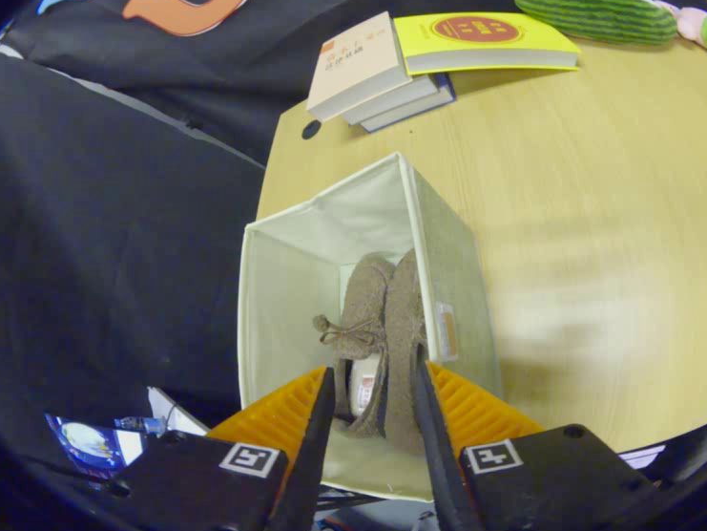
further back: the wooden table located at [612, 212] or the yellow book located at [483, 39] = The yellow book.
camera range to the spot at pixel [568, 435] = 0.06 m.
viewer distance to the cream fabric storage box located at [273, 297] = 0.33 m.
the spot at pixel [243, 337] depth estimate = 0.29 m.
the spot at pixel [599, 144] camera range = 0.27 m.
